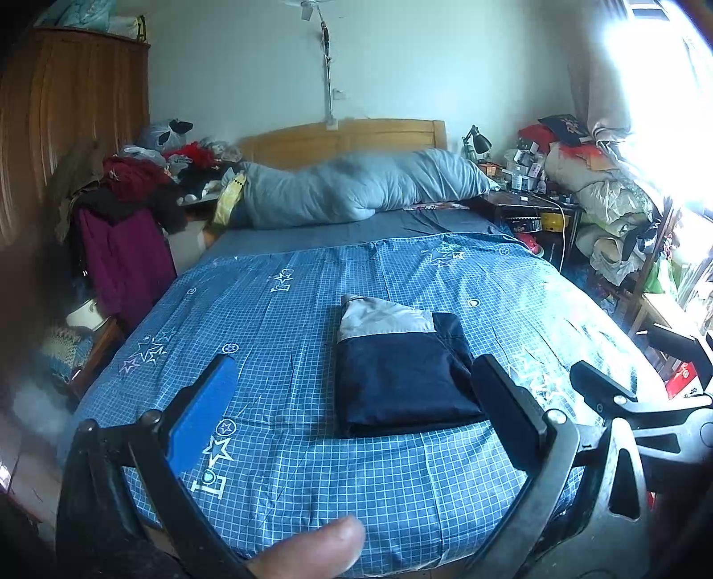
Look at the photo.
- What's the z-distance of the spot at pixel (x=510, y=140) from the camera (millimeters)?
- 1704 millimeters
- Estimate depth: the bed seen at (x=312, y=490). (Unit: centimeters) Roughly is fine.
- 29 centimeters
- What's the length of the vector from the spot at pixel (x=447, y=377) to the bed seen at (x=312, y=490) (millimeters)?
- 279 millimeters
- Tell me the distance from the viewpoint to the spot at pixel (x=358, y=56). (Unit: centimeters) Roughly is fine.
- 139 centimeters
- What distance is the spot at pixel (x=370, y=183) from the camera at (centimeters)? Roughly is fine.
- 123 centimeters
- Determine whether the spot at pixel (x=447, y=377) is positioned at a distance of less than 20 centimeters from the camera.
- no
